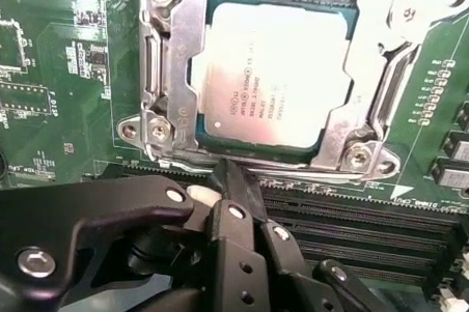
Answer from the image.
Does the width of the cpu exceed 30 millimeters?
yes
